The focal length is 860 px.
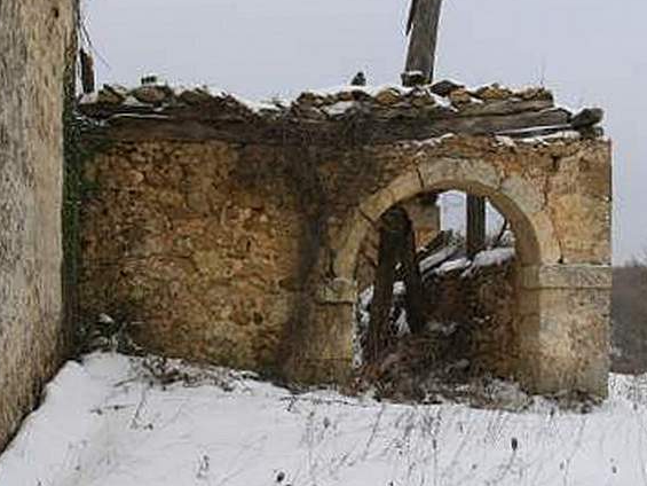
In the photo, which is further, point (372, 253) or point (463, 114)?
point (372, 253)

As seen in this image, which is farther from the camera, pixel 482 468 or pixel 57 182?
pixel 57 182

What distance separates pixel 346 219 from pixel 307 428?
10.4 feet

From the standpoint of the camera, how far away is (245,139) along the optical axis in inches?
328

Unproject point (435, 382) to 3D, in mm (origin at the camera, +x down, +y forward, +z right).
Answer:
(1457, 8996, 1172)

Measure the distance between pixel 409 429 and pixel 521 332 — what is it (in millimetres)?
3596

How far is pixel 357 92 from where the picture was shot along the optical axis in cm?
838

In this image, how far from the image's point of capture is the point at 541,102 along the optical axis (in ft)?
28.6

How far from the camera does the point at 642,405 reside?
8.17 metres

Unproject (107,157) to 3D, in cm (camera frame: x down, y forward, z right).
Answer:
(-82, 819, -209)

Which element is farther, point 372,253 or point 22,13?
point 372,253

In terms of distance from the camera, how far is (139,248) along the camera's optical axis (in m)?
8.12

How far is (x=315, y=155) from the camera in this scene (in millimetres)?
8316

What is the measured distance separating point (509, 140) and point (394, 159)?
1151 mm

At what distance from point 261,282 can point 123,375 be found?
1.77 metres

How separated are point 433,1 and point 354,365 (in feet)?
19.0

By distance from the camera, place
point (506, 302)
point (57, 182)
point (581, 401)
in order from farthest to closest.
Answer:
point (506, 302), point (581, 401), point (57, 182)

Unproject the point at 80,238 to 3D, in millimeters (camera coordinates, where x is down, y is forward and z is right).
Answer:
(-39, 8074, -2316)

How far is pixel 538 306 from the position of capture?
847 cm

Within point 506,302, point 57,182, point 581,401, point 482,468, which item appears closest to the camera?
point 482,468

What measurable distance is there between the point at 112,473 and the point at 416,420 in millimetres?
2380

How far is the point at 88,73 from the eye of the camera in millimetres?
9572

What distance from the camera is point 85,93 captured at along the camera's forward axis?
28.3 ft
